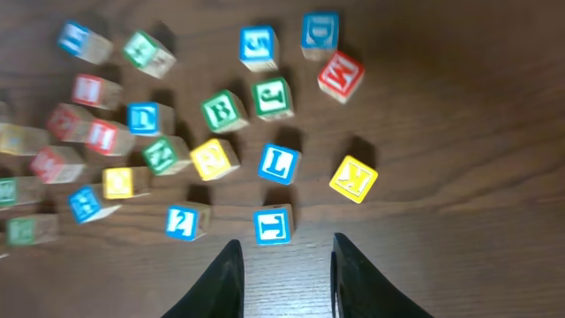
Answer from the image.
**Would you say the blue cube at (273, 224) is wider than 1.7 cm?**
yes

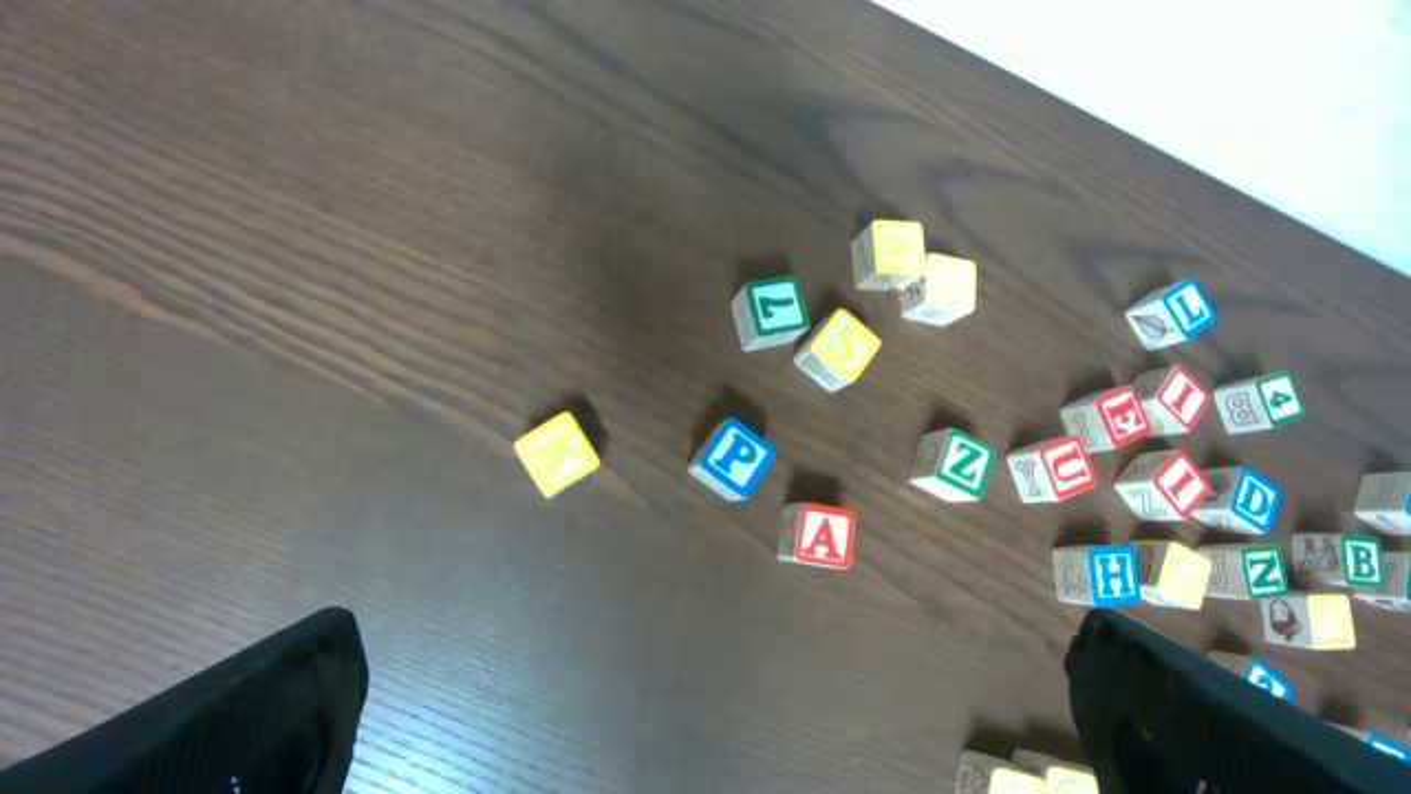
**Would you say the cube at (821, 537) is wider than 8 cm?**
no

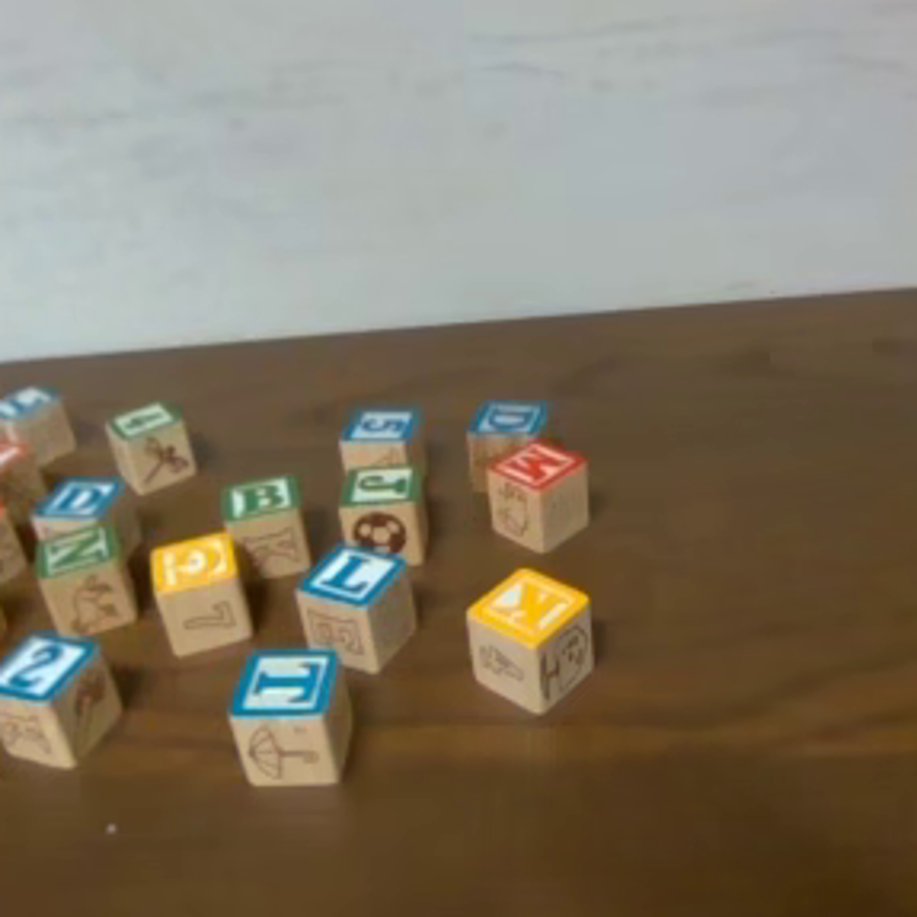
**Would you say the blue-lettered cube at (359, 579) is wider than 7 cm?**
no

